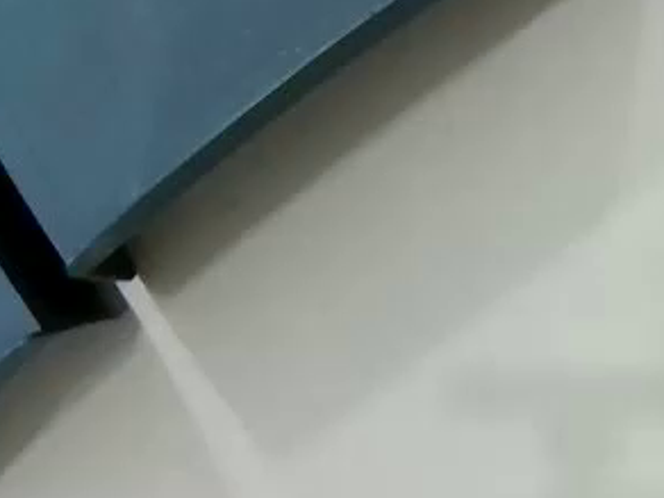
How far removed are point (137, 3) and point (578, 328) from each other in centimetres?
16.1

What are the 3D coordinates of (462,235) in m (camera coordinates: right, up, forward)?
(0.041, 0.005, 0.258)

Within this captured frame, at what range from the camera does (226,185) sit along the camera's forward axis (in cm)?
28.8

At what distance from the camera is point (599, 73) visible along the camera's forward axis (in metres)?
0.257

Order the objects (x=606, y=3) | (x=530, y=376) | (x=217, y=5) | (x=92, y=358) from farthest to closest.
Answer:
(x=92, y=358)
(x=606, y=3)
(x=530, y=376)
(x=217, y=5)

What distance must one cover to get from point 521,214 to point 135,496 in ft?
0.526

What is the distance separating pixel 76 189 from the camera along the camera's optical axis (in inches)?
8.86

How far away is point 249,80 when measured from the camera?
217mm

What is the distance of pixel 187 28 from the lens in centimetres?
22.2

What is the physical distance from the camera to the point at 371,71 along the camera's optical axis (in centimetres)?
28.1

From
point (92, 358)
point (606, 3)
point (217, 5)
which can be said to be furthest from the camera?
point (92, 358)

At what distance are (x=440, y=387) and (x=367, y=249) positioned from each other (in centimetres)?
5.1

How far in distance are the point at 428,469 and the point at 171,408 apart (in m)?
0.091

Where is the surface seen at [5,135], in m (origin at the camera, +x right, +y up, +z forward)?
(-0.096, 0.035, 0.231)

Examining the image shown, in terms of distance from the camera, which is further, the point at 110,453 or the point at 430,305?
the point at 110,453

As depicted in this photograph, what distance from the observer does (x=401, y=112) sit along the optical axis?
10.79 inches

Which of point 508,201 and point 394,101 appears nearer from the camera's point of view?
point 508,201

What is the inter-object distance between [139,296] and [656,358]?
175 mm

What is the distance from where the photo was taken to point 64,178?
22.6 cm

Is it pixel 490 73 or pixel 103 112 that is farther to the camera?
pixel 490 73

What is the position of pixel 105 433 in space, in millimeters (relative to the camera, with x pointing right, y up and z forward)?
(-81, -62, 281)

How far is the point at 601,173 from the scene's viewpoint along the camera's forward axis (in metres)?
0.248

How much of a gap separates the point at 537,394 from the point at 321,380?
68mm
